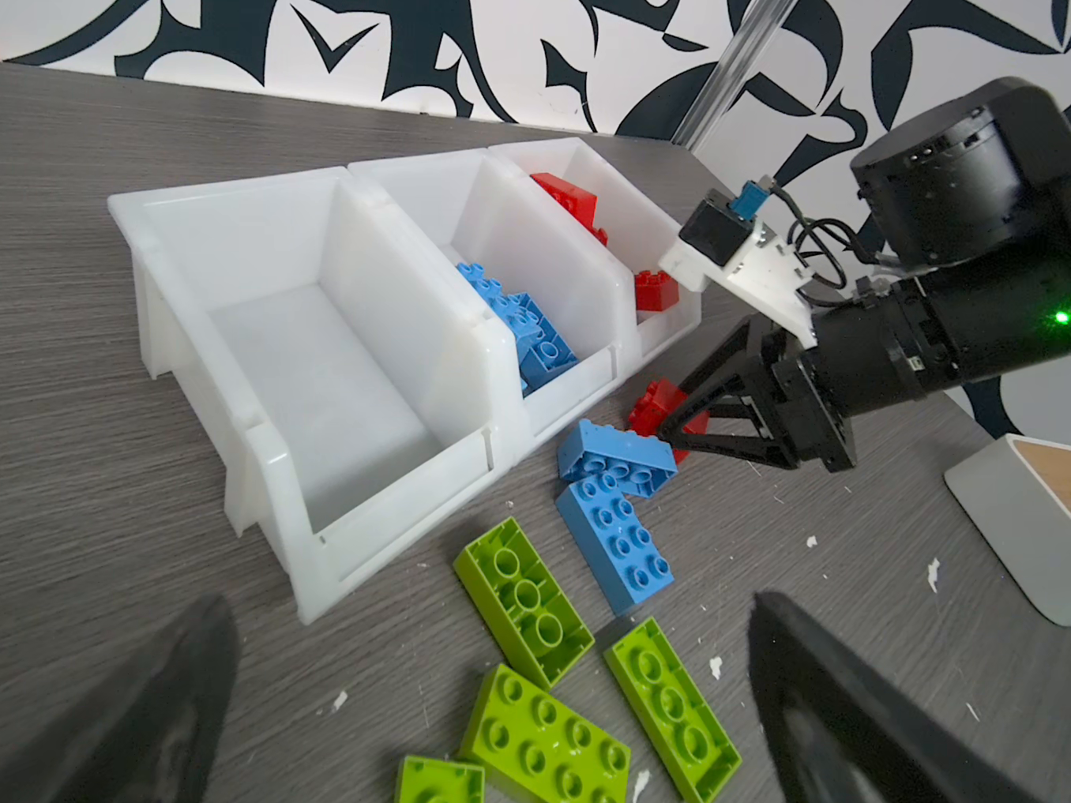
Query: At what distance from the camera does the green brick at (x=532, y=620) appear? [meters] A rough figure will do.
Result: 0.24 m
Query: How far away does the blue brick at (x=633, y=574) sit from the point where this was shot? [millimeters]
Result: 274 mm
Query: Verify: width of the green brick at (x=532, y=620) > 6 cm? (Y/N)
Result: N
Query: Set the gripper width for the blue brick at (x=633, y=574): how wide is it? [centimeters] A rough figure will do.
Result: 4 cm
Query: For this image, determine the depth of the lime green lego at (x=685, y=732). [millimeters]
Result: 240 mm
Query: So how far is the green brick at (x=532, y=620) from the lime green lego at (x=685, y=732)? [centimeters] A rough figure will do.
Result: 8 cm
